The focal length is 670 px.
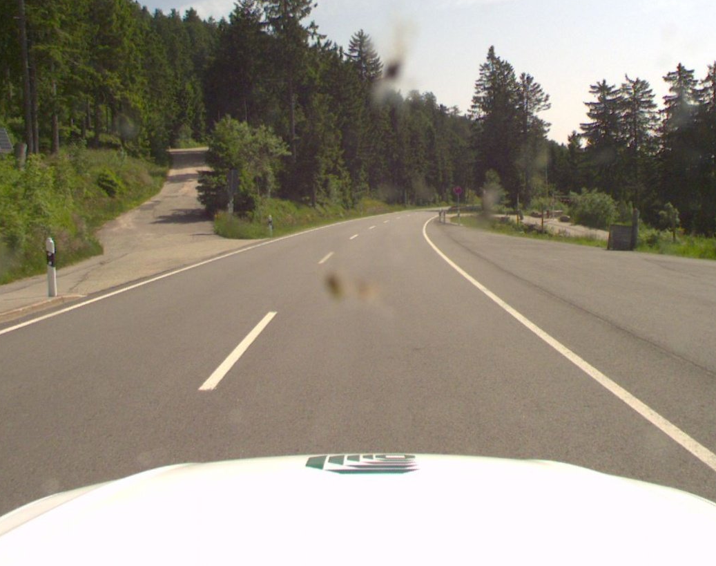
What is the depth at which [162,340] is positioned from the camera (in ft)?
26.0

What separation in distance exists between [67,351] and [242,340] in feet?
6.19

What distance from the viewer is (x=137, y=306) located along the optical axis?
10702 millimetres

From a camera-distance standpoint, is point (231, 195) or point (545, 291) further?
point (231, 195)

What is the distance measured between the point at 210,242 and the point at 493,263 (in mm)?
16271

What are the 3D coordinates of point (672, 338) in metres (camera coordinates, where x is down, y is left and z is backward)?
(0.57, -3.45, -7.53)

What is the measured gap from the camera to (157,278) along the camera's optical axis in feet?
49.5

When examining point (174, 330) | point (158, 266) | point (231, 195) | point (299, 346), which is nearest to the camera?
point (299, 346)

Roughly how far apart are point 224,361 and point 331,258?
41.0ft

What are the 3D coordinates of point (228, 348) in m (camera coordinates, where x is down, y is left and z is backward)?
(0.67, 1.40, -7.37)

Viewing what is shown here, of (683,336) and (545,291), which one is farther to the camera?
(545,291)

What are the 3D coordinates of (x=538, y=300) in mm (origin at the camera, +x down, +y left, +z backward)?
(230, -2767, -10448)

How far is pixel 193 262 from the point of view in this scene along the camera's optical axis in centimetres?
1896

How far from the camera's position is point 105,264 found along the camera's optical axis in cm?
2010

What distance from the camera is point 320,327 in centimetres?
840

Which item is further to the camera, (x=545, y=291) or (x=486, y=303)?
(x=545, y=291)

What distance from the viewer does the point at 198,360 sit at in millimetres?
6760

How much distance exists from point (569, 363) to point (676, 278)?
8.52 m

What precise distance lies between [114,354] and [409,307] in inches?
168

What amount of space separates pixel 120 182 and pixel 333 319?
42.0 metres

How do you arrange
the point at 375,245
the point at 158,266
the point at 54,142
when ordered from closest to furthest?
the point at 158,266 < the point at 375,245 < the point at 54,142

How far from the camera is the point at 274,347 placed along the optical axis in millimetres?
7387

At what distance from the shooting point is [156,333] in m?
8.37
